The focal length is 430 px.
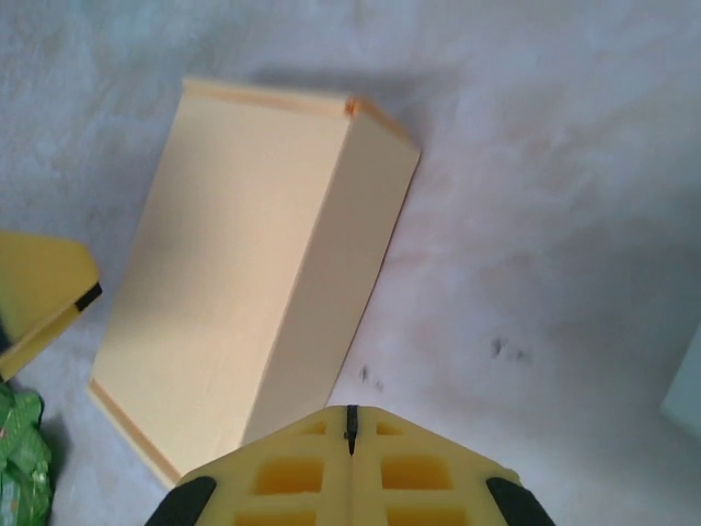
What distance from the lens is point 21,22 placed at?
46.8 cm

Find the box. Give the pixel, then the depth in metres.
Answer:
[240,274], 0.153 metres

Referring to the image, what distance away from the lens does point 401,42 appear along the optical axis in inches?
7.15

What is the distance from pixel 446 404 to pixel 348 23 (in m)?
0.173

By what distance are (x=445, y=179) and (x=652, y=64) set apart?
7.0 cm

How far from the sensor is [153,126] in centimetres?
28.2

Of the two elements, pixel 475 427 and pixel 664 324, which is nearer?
pixel 664 324

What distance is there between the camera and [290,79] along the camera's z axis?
0.708 ft

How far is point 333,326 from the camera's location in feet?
0.525

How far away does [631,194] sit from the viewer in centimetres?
12.6

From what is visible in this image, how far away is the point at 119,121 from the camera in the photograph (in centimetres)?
31.0

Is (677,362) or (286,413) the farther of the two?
(286,413)

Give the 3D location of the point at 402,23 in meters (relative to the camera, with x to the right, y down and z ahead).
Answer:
(0.022, -0.104, 0.183)

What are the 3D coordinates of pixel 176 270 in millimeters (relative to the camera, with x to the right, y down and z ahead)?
(-71, 1, 175)

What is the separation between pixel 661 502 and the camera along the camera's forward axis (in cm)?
11.2

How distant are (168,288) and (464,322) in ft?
0.387

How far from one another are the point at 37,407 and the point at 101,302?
98 mm

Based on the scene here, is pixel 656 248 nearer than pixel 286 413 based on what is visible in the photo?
Yes
